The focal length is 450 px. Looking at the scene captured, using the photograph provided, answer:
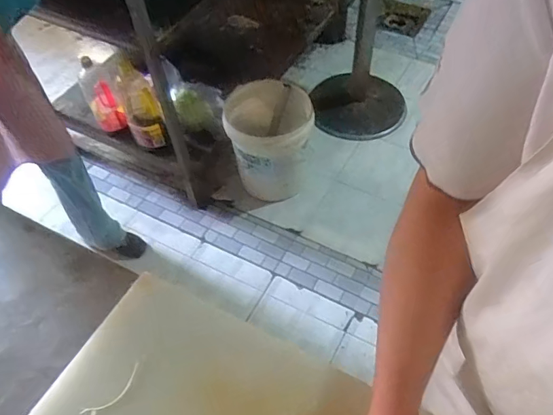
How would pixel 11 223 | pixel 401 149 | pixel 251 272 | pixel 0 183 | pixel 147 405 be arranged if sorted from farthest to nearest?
pixel 401 149 → pixel 251 272 → pixel 0 183 → pixel 11 223 → pixel 147 405

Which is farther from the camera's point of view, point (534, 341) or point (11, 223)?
point (11, 223)

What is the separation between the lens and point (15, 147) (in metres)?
1.242

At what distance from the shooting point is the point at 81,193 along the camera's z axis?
140.2 cm

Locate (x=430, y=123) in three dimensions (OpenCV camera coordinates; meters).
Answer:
(0.122, -0.065, 0.358)

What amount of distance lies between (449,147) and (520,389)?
0.184 meters

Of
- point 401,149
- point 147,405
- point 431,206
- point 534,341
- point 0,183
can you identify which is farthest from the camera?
point 401,149

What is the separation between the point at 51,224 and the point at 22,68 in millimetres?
765

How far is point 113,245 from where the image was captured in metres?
1.534

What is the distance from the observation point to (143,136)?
1492 mm

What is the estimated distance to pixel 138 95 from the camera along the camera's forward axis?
1.452 metres

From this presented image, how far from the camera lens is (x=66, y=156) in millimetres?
1341

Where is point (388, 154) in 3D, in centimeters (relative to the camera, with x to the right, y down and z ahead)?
(43.9, -20.2, 177.1)

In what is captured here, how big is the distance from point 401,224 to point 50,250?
1.719 feet

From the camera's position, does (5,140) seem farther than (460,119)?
Yes

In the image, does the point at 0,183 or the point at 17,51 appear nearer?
the point at 17,51

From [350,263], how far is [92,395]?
1.091 metres

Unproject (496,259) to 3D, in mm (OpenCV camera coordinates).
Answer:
(153, 37, 306)

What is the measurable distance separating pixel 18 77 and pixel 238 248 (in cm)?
79.0

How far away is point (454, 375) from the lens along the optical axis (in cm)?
45.0

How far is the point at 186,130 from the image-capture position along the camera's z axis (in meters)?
1.644

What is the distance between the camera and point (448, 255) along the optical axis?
38.3 cm

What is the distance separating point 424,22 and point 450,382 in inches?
84.89
